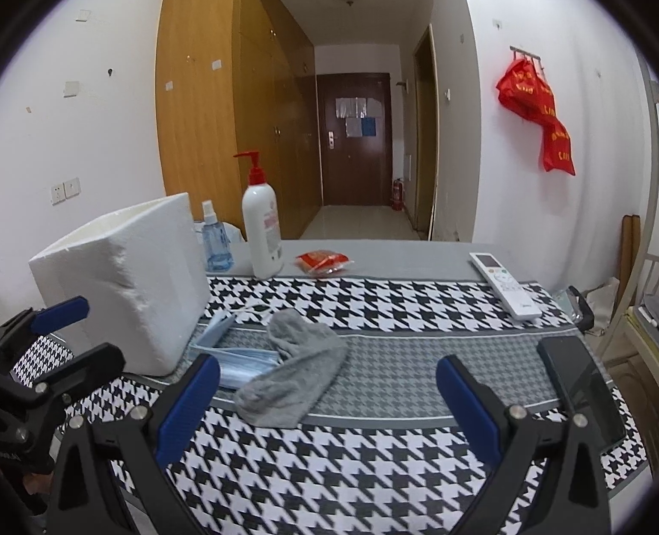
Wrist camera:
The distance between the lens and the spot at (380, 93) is 306.1 cm.
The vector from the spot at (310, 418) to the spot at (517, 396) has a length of 19.7 cm.
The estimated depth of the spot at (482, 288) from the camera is 35.3 cm.
